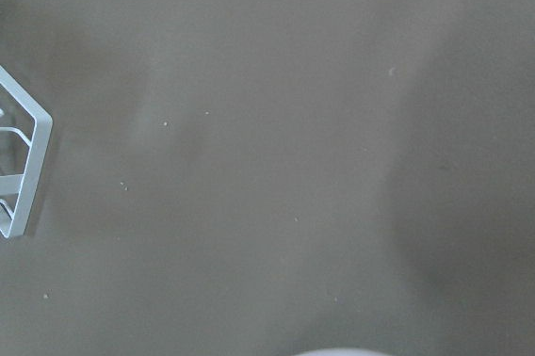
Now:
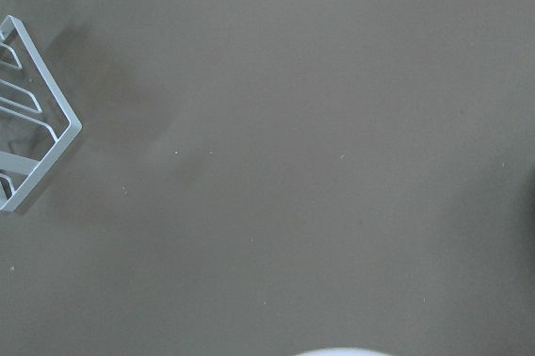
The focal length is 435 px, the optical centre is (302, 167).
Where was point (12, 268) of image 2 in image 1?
[45, 295]
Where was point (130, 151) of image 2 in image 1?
[113, 135]
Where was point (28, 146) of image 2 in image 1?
[9, 157]
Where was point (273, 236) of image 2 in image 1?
[320, 206]
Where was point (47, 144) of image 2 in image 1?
[24, 151]
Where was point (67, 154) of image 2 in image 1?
[50, 157]
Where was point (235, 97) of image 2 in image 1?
[213, 27]
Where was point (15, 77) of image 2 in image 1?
out of view
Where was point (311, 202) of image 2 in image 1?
[359, 148]
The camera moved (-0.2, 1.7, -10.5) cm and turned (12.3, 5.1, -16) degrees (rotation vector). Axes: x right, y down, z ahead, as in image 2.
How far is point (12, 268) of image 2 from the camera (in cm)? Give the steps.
Same point in image 1: (45, 295)
Lens distortion: small
Without the rotation = (45, 295) rotated by (-12.3, -5.1, 16) degrees = (-76, 320)
Disparity in x = -76 - 12 = -88 px
Pixels from centre = -76 - 302 = -378 px
Depth = (focal length · move right - pixels from centre · move ahead) / disparity = (435 · (-0.2) - (-378) · (-10.5)) / (-88) = (-87 - 3969) / (-88) = -4056 / (-88) = 46.1 cm
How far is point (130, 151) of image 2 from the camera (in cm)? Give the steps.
Same point in image 1: (113, 135)
Lens distortion: small
Without the rotation = (113, 135) rotated by (-12.3, -5.1, 16) degrees = (71, 170)
Disparity in x = 71 - 130 = -59 px
Pixels from centre = 71 - 302 = -231 px
Depth = (focal length · move right - pixels from centre · move ahead) / disparity = (435 · (-0.2) - (-231) · (-10.5)) / (-59) = (-87 - 2425.5) / (-59) = -2512.5 / (-59) = 42.6 cm
